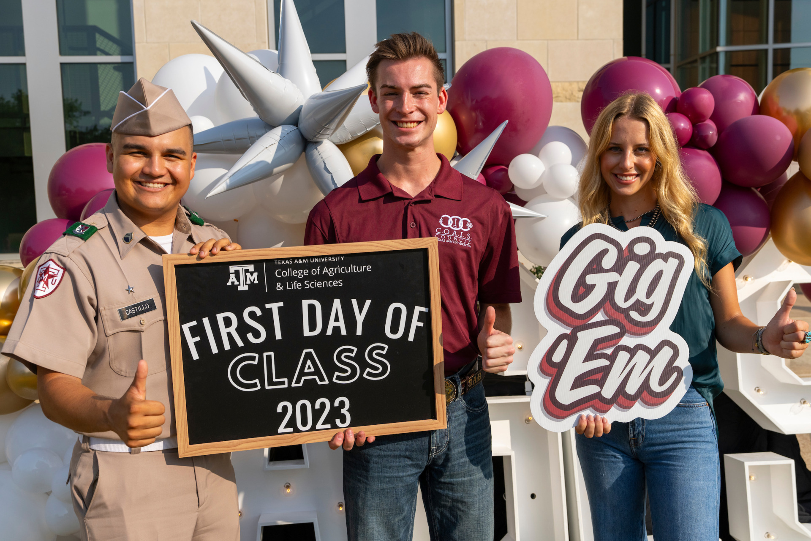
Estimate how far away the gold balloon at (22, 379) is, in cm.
258.0
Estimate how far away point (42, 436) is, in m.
2.650
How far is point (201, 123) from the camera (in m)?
2.770
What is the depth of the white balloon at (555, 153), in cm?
305.1
